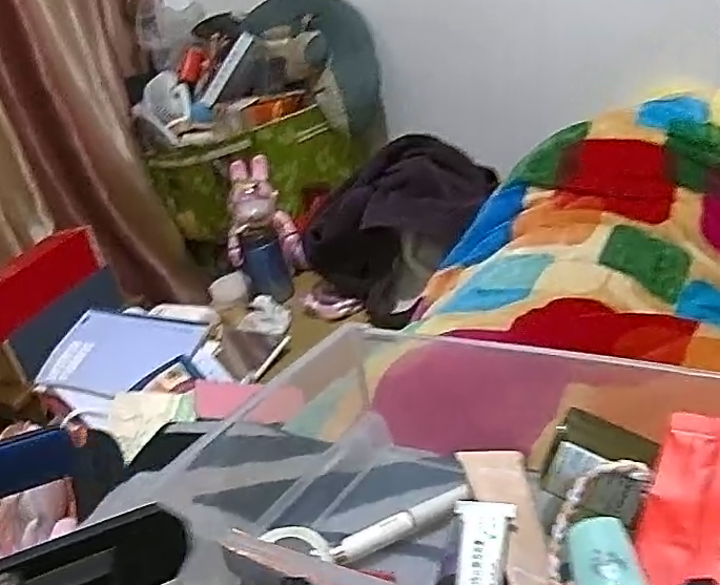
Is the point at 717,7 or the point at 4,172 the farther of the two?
the point at 4,172

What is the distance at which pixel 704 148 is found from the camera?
0.745m

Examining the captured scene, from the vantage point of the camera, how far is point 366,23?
1853 millimetres

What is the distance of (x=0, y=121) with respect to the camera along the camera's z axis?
1586 mm

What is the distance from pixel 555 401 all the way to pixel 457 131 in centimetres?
170.1

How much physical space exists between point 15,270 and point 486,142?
4.345 ft

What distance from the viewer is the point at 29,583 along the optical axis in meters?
0.116

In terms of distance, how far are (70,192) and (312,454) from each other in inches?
68.96

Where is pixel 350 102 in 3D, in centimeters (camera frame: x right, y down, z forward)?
(-4.3, -54.5, 181.3)

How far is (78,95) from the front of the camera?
1.735m

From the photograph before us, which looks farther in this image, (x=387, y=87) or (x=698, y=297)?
(x=387, y=87)

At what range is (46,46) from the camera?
1625mm

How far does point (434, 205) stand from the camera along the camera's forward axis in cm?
99.8

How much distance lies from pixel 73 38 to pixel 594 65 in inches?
58.50

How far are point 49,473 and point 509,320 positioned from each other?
1.455 feet

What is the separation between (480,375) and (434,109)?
5.589 feet

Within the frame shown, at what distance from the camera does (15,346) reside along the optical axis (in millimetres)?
1041

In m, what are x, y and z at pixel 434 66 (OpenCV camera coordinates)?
(0.191, -0.672, 1.835)

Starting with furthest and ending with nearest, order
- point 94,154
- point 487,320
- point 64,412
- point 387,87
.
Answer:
point 387,87 > point 94,154 > point 64,412 > point 487,320

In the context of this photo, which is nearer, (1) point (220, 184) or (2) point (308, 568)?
(2) point (308, 568)

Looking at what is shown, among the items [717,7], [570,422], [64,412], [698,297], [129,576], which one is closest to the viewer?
[129,576]

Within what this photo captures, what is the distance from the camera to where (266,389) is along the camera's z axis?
1.008ft

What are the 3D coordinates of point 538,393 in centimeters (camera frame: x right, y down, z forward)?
(8.5, 4.8, 30.0)
